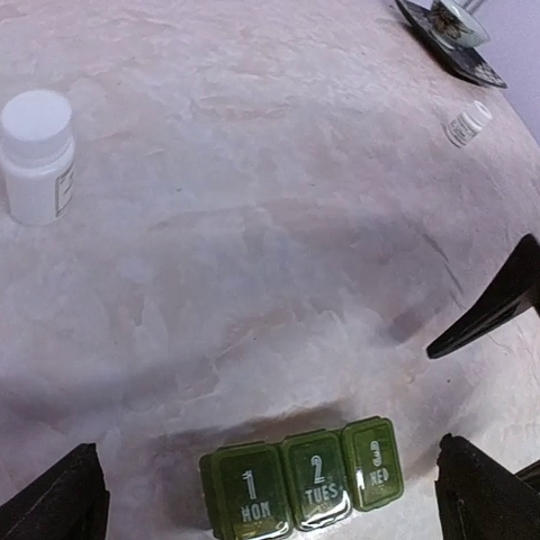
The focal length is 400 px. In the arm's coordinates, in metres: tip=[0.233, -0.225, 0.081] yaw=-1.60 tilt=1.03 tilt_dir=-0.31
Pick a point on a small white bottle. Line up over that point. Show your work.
Small white bottle: pixel (37, 141)
Spot straight below the gripper: (215, 469)
Gap right in the picture ≈ -0.084 m
Gap up in the picture ≈ 0.101 m
Picture right, in the arm's axes = (cos(yaw), sin(yaw)) = (cos(-1.60), sin(-1.60)) = (-0.029, -1.000)
Picture up, in the arm's axes = (-sin(yaw), cos(yaw)) = (1.000, -0.029)
Move = gap right × picture right + gap up × picture up = -0.084 × (-0.029, -1.000) + 0.101 × (1.000, -0.029) = (0.103, 0.081) m
New position = tip + move = (0.233, -0.225) + (0.103, 0.081) = (0.336, -0.144) m
Distance to move = √(0.103² + 0.081²) = 0.131 m
Lined up already (within 0.02 m)? 0.131 ≥ 0.02, so no
